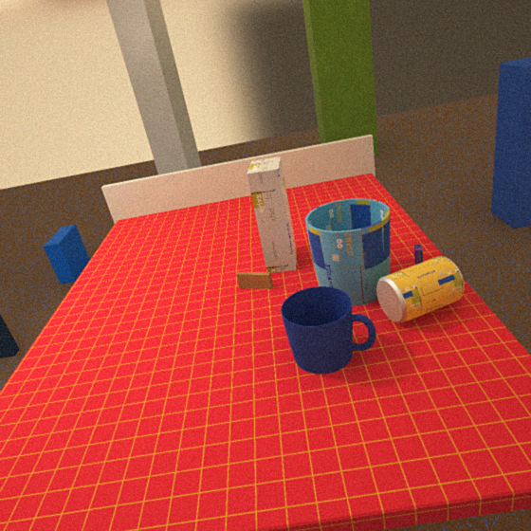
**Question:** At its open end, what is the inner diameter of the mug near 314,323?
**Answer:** ~9.5 cm.

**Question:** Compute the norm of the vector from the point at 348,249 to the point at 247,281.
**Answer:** ~23.4 cm.

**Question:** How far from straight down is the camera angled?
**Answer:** ~62 deg.

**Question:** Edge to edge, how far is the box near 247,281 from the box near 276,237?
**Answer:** ~4.7 cm.

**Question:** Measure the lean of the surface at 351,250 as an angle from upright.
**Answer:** ~2 deg.

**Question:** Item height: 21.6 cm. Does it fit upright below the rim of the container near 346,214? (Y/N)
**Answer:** N.

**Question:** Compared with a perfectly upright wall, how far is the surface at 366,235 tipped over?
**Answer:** ~1 deg.

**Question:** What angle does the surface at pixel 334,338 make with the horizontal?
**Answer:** ~87 deg.

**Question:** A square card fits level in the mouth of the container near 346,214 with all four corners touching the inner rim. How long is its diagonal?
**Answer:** ~12.8 cm.

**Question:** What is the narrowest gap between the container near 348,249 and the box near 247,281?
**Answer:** ~8.9 cm.

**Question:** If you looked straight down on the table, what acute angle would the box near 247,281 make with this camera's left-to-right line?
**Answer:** ~18 deg.

